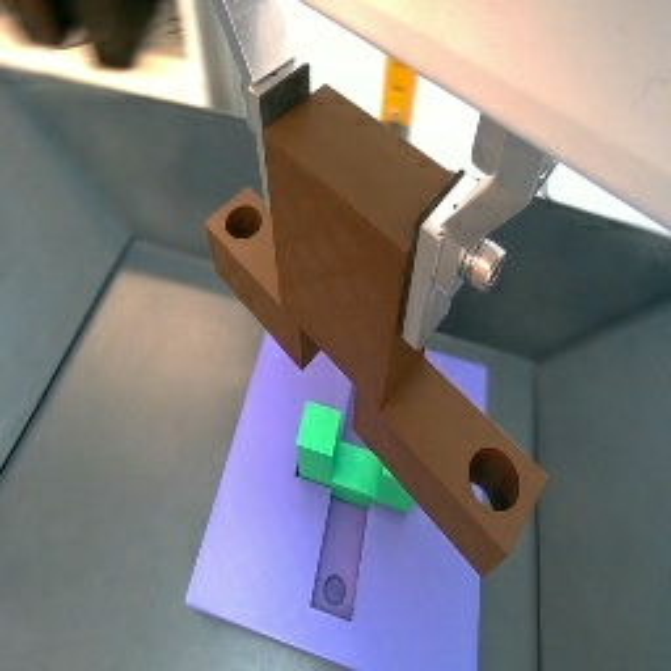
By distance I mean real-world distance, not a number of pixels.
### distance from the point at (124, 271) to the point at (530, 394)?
~513 mm

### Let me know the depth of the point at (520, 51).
~64 mm

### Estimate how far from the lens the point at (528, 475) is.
~155 mm

